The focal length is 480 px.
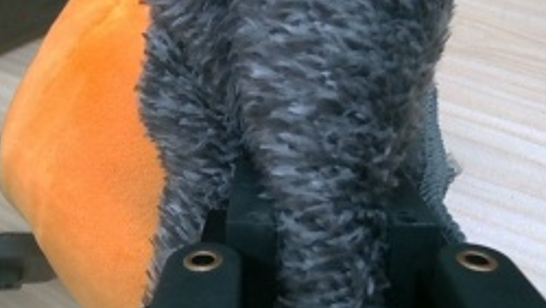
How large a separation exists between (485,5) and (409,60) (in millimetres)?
230

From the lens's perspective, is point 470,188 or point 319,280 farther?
point 470,188

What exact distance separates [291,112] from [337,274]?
0.088ft

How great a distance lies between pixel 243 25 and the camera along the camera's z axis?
3.03 inches

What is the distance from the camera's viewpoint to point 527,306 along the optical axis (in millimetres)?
61

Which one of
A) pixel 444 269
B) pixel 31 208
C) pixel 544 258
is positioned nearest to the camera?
pixel 444 269

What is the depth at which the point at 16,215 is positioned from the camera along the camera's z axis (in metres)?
0.229

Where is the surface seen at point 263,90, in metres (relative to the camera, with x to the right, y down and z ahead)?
(-0.002, -0.010, 0.076)

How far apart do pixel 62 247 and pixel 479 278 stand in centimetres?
12.2

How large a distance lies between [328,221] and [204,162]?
3.0cm

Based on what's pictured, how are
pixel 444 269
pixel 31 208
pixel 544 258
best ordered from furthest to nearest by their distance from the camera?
pixel 544 258 > pixel 31 208 > pixel 444 269

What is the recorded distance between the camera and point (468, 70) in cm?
24.8

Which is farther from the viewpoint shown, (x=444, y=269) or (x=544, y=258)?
(x=544, y=258)

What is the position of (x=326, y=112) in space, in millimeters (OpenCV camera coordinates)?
(8, -7, 75)

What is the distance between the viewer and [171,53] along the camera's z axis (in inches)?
3.45

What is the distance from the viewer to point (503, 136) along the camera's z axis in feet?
0.741

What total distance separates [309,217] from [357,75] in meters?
0.024

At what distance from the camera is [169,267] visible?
7.1 centimetres

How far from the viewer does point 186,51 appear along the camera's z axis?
0.285 ft

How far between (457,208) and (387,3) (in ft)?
0.514

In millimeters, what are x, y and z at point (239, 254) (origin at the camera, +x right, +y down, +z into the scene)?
(-5, 16, 76)

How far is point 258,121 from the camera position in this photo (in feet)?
0.255
